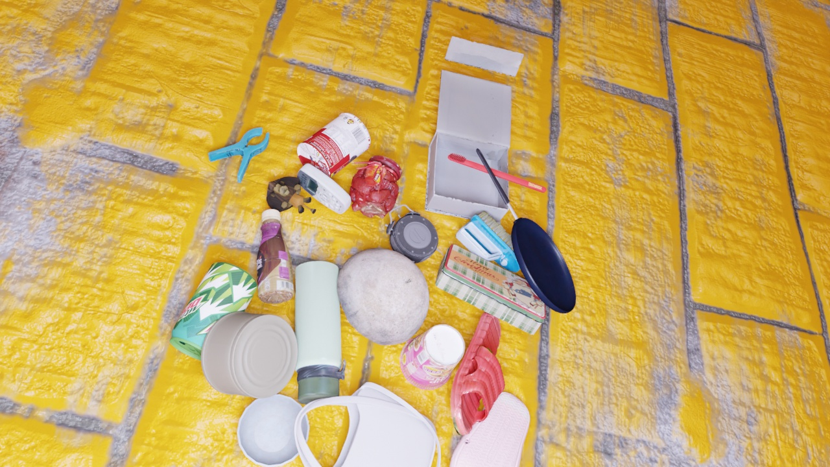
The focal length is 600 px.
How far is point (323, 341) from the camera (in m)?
0.942
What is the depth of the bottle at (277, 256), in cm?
103.4
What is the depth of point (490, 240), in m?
1.131
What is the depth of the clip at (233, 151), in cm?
113.3
